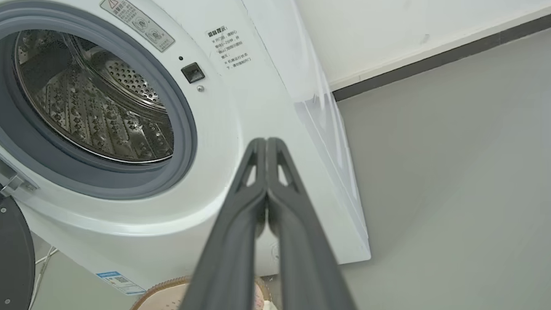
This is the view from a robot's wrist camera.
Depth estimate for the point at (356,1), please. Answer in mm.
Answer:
It's about 826 mm away.
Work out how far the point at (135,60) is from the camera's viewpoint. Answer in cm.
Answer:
About 34.8 cm from the camera.
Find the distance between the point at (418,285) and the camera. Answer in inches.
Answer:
I'd estimate 21.6 in.
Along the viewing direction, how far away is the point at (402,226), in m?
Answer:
It's roughly 0.637 m from the lens.
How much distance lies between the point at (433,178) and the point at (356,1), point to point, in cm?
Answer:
Estimated: 51.8 cm.
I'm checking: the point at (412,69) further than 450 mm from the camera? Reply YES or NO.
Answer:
YES
